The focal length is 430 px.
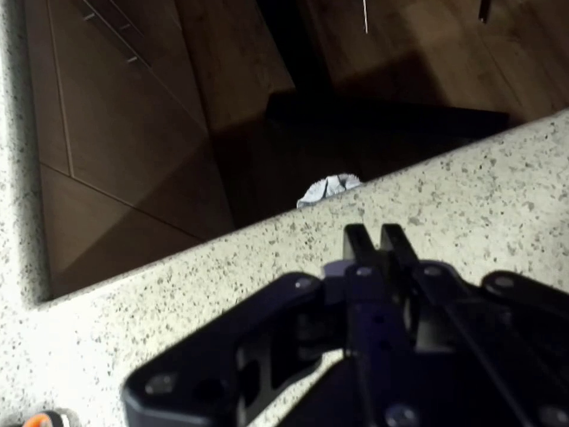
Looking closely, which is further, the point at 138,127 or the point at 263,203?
the point at 263,203

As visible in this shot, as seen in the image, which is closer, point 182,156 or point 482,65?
point 182,156

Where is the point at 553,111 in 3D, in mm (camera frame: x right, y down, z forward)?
(699, -266, 1110)

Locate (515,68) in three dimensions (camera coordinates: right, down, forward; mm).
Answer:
(632, -397, 1172)

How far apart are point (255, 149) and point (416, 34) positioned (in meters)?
0.595

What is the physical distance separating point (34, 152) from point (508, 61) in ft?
3.880

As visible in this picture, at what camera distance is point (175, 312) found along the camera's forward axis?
363 millimetres

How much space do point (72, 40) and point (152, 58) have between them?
358 millimetres

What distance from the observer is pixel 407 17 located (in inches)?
51.73

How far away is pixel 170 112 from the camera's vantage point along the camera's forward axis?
1.063 meters

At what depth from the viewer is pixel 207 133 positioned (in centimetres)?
134.8

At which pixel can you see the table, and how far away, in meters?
(510, 196), 0.318 meters

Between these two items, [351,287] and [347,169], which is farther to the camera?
[347,169]

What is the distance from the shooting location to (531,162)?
1.050 feet

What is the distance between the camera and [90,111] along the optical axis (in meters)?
0.679

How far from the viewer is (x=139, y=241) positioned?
0.663 m

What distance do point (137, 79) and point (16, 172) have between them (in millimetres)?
519

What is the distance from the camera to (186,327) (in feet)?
1.170
